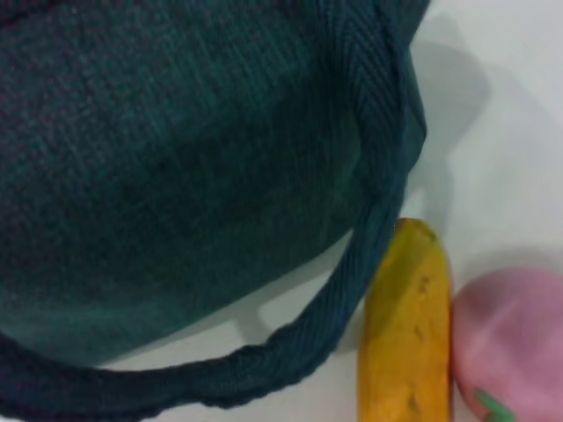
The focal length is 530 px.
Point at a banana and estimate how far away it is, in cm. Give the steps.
Position in the image: (405, 334)
Edge pixels: (364, 320), (450, 320)
Size in pixels = 450 - 364 = 86 px
Real size: about 3.6 cm
Depth = focal length * real size / size in pixels = 530 * 3.6 / 86 = 22.2 cm
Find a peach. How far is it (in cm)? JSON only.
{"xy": [510, 344], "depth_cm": 20.3}
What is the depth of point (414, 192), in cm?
27.0
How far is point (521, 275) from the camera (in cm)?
21.2
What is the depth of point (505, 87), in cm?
29.0
